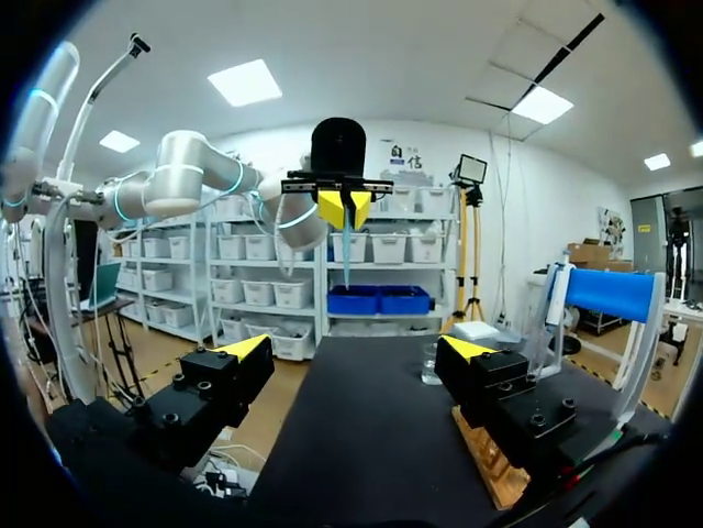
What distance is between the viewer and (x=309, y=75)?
1.609 metres

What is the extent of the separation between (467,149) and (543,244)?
5.249ft

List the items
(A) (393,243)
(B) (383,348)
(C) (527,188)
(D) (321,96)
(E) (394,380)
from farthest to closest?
(C) (527,188) > (D) (321,96) > (A) (393,243) > (B) (383,348) > (E) (394,380)

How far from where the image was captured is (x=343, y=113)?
2328mm

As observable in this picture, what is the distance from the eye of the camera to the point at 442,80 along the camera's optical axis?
1.582m

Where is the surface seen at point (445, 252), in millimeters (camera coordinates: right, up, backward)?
(906, 46, -2239)

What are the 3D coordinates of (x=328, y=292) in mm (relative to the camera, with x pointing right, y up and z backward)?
(-246, -315, -2060)

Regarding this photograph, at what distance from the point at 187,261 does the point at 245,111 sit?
1.800 m

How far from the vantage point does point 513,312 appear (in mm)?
2328

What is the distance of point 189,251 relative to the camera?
206.3 centimetres

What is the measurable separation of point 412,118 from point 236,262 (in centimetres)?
249.6

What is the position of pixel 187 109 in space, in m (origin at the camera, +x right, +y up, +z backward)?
(-1.944, 1.694, -1.711)

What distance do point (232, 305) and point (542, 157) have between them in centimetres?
432.0

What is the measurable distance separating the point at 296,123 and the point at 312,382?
2857mm

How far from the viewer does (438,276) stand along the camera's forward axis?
7.855 ft

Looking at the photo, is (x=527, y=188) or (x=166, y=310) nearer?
(x=166, y=310)

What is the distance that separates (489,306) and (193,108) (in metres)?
4.130

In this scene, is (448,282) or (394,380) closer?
(394,380)

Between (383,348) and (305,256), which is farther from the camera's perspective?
(305,256)

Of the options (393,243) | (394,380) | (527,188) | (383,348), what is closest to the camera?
(394,380)

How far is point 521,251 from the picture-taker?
7.658ft

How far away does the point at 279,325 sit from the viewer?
83.43 inches

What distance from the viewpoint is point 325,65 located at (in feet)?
4.872
